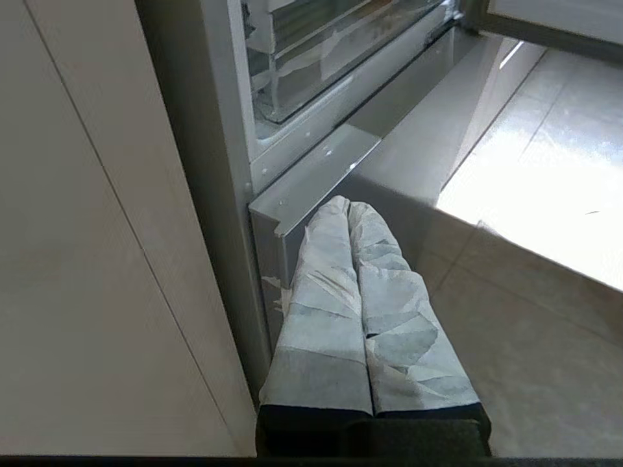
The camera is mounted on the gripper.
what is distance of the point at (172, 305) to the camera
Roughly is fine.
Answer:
about 470 mm
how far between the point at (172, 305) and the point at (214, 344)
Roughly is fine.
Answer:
about 140 mm
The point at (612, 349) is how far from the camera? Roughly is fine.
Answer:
about 1125 mm
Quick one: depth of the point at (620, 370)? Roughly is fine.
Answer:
about 1087 mm
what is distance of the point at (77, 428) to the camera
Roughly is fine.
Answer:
about 431 mm
